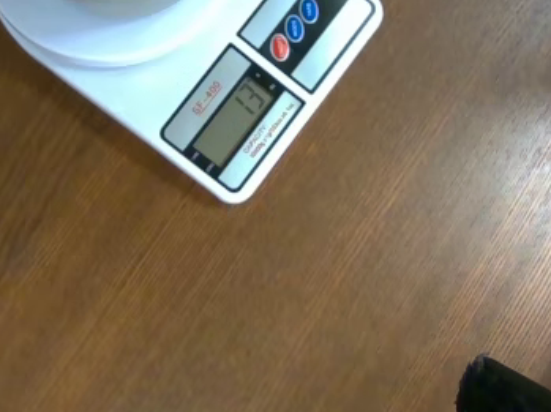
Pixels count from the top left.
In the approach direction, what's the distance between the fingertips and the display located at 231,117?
Approximately 213 millimetres.

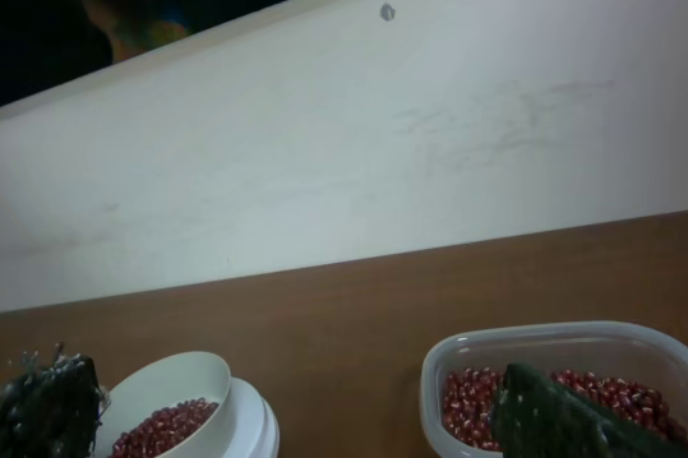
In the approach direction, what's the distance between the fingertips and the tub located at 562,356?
Approximately 160 millimetres.

